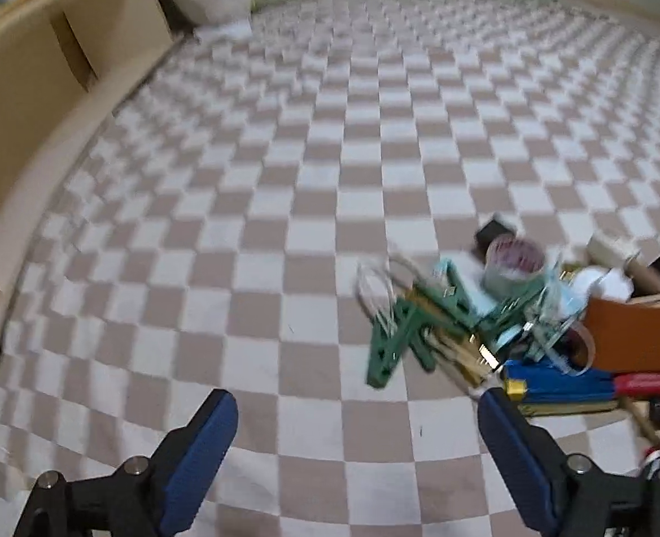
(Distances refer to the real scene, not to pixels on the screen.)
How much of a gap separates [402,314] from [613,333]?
0.470 ft

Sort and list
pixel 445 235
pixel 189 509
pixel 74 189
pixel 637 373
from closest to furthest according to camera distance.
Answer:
pixel 189 509 < pixel 637 373 < pixel 445 235 < pixel 74 189

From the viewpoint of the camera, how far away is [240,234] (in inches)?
11.31

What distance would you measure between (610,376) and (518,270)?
0.10m

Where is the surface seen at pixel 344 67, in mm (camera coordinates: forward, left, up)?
(453, -16, 298)

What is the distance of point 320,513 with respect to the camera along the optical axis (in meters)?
0.16

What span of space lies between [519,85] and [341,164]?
0.30m

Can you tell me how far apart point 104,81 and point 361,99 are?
2.211 ft

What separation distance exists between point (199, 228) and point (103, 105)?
0.47 meters

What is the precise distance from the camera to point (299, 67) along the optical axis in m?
0.47

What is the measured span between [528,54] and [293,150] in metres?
0.45

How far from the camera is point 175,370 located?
0.22 m

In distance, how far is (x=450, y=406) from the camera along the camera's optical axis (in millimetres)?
189

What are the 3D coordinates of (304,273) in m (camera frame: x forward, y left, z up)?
(0.258, 0.019, -0.004)

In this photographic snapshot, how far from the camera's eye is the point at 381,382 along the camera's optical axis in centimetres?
20.0

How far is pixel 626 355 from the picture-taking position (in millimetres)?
155

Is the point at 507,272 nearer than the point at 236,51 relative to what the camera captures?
Yes

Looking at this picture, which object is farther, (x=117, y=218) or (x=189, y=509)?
(x=117, y=218)

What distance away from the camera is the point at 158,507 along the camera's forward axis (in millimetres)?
55

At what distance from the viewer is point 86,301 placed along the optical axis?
0.852ft

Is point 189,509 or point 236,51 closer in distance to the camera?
point 189,509

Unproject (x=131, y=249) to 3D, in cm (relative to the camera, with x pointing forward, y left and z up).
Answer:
(29.0, 18.8, 2.1)

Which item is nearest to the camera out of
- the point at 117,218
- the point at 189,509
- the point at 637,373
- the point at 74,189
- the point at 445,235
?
the point at 189,509
